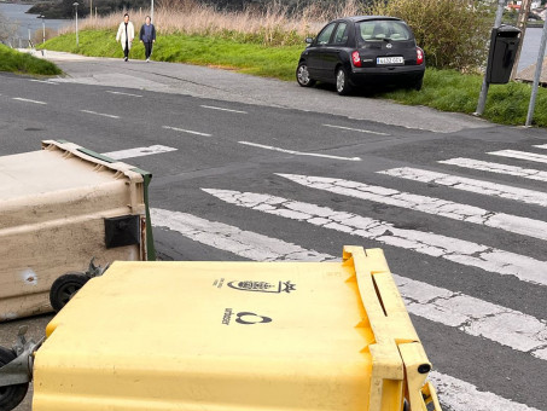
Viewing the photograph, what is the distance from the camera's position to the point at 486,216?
8.30m

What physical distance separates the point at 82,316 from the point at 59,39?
138ft

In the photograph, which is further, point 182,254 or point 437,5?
point 437,5

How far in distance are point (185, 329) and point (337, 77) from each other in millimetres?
15761

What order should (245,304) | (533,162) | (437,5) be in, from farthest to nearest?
(437,5) → (533,162) → (245,304)

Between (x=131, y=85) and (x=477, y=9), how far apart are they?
28.7ft

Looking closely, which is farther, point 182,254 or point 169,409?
point 182,254

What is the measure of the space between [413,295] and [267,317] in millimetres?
3145

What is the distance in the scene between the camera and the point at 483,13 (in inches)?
849

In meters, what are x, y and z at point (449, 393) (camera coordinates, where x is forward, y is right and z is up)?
(4.51, 0.95, -1.02)

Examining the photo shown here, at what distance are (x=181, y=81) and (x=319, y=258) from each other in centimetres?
1466

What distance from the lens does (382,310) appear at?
3.02 metres

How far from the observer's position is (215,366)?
2.59 meters

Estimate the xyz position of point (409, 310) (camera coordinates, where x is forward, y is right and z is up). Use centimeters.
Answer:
(563, 91, -71)

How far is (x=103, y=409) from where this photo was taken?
2613 mm

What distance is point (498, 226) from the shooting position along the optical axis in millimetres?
7960

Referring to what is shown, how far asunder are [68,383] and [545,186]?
8116 mm

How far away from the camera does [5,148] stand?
11.2 meters

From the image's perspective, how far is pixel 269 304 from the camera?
3.18m

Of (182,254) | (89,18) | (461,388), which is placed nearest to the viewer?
(461,388)

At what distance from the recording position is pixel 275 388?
2.55 m

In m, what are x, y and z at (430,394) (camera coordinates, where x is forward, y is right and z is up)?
(2.99, 0.56, -0.68)
